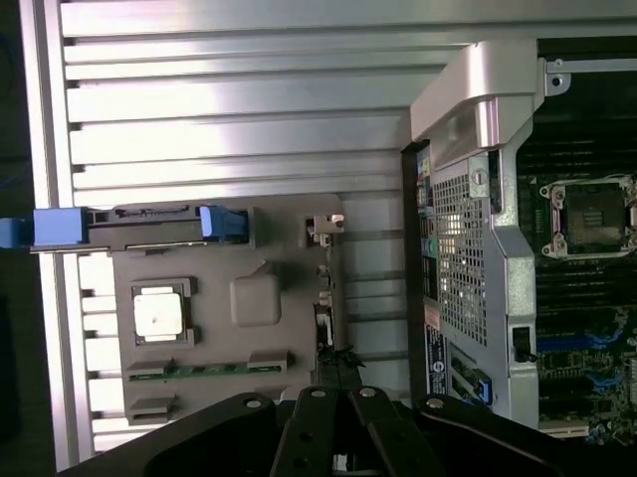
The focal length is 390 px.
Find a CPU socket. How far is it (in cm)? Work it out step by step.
Position in the image: (593, 211)
Endpoints: (587, 179), (590, 259)
Span in the image = sqrt((590 - 587)^2 + (259 - 179)^2) = 80 px
Real span: about 7.5 cm
Distance = focal length * real span / span in the image = 390 * 7.5 / 80 = 36.6 cm
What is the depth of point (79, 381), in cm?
37.8
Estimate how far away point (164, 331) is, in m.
0.356
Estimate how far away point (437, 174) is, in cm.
31.3
